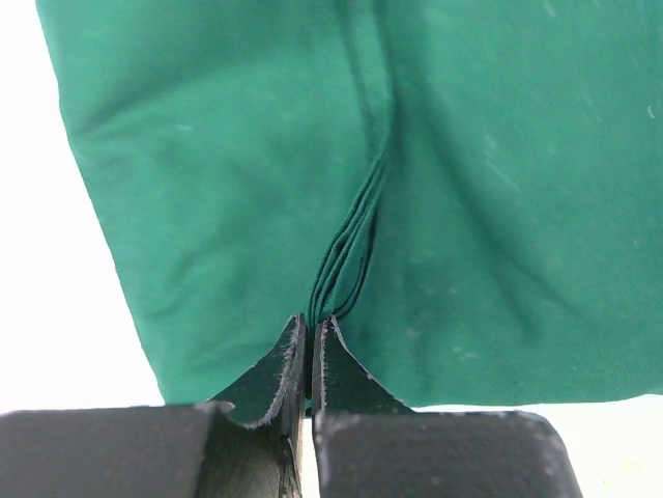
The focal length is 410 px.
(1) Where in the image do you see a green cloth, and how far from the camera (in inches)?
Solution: <208, 156>, 6.6 inches
